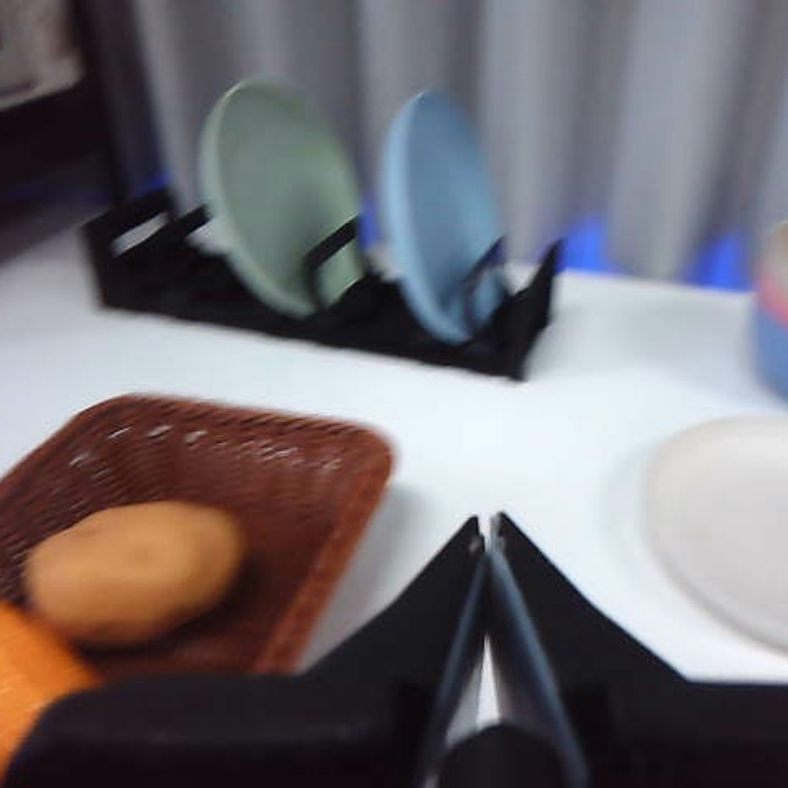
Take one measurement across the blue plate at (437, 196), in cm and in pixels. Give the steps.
Actual size ≈ 19.3 cm
Edge pixels: (415, 97), (465, 340)
Size in pixels = sqrt((465 - 415)^2 + (340 - 97)^2) = 248 px
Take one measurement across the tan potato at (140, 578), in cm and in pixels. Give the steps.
Actual size ≈ 6.5 cm
Edge pixels: (106, 509), (167, 631)
Size in pixels = sqrt((167 - 106)^2 + (631 - 509)^2) = 136 px
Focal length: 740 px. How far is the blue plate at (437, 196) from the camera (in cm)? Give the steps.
Distance from the camera = focal length * actual size / size in pixels = 740 * 19.3 / 248 = 57.6 cm
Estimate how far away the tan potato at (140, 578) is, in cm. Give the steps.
Distance from the camera = focal length * actual size / size in pixels = 740 * 6.5 / 136 = 35.4 cm
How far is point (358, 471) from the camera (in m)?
0.427
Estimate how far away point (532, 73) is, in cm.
70.0
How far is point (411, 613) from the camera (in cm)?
9.2
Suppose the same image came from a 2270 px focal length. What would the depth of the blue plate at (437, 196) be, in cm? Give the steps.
Distance from the camera = focal length * actual size / size in pixels = 2270 * 19.3 / 248 = 176.7 cm
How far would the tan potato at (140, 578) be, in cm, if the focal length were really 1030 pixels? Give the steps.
Distance from the camera = focal length * actual size / size in pixels = 1030 * 6.5 / 136 = 49.2 cm
